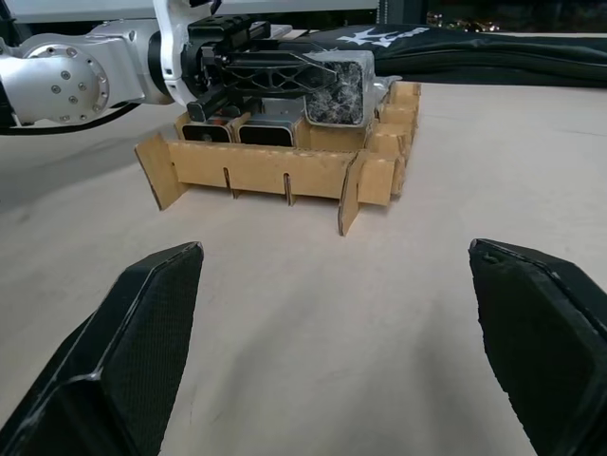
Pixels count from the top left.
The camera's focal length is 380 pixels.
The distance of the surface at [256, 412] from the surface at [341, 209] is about 11.9 cm.
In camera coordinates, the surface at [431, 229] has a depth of 22.3 cm.
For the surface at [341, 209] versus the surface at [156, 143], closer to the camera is the surface at [341, 209].
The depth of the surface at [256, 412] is 14.3 cm.
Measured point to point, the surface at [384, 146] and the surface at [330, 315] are 13.2 cm apart.
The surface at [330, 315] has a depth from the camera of 17.8 cm.
